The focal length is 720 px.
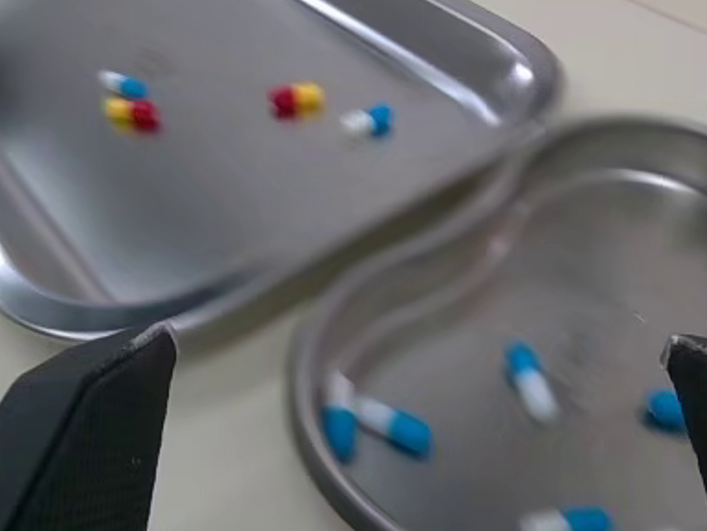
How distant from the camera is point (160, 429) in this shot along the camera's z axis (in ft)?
0.31

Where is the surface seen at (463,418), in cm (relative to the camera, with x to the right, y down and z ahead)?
(2.8, 4.0, 18.3)

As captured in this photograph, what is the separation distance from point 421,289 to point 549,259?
0.04 metres

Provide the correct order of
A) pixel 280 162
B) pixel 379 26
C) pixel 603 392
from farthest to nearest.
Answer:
1. pixel 379 26
2. pixel 280 162
3. pixel 603 392

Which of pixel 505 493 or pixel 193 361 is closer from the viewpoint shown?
pixel 505 493

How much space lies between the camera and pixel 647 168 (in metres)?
0.24

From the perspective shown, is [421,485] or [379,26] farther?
[379,26]

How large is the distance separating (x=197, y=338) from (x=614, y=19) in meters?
0.24

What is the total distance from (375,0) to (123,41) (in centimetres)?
11.4

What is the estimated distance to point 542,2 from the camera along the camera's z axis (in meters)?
0.33

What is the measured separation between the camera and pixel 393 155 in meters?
0.26

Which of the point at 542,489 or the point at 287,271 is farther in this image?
the point at 287,271

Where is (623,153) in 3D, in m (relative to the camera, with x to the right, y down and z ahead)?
(0.093, -0.038, 0.246)

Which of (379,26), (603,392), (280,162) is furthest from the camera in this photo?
(379,26)

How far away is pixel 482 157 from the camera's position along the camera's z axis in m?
0.23

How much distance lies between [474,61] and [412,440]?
176 millimetres

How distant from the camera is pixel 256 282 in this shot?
197 mm

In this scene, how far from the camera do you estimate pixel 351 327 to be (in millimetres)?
192

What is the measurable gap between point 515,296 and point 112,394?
0.503 feet

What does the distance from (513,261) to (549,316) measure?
0.073 feet

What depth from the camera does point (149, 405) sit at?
90 mm

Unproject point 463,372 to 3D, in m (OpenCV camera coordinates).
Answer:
(0.030, 0.029, 0.193)

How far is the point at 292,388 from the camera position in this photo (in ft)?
0.56
